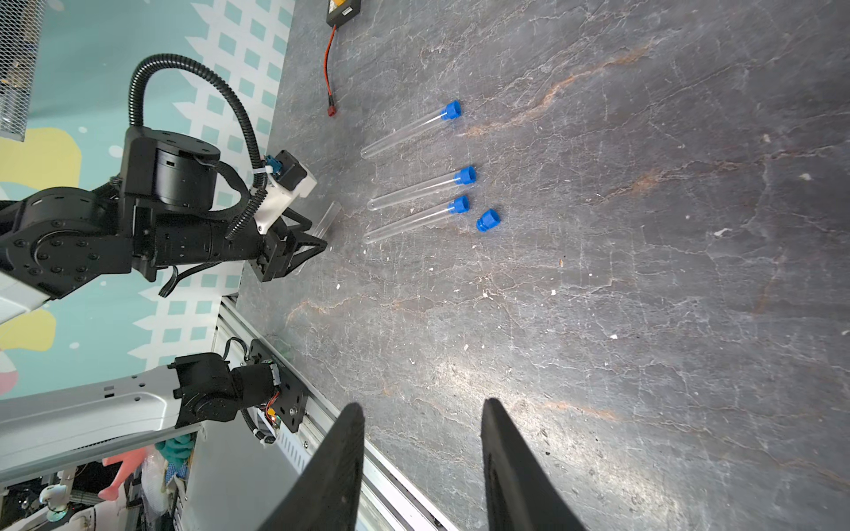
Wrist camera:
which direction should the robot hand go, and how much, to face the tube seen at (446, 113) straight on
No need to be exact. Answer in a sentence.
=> In its own frame, the gripper should go toward the tube seen at (446, 113) by 3 centimeters to the right and 7 centimeters up.
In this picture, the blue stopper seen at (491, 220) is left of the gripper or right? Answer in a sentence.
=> Compared with the jaws, the blue stopper seen at (491, 220) is off to the right.
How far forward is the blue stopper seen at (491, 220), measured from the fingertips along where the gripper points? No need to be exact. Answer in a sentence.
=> Projected onto the approach axis, the distance from the fingertips to the blue stopper seen at (491, 220) comes to 21 centimeters.
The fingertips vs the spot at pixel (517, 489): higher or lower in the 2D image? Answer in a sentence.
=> The fingertips are higher in the 2D image.
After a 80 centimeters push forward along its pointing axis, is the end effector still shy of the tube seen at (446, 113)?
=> no
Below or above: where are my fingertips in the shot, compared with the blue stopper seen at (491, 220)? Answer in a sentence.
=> In the shot, the fingertips are below the blue stopper seen at (491, 220).
